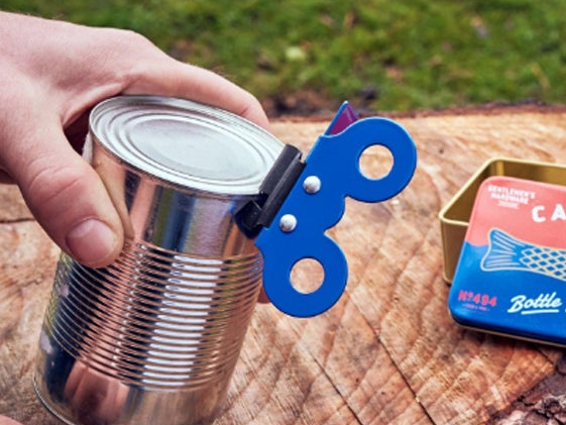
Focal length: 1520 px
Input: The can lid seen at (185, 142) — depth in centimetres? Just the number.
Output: 57.1
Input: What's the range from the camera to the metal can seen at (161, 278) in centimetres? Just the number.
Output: 55.7
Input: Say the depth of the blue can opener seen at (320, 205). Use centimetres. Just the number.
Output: 56.4
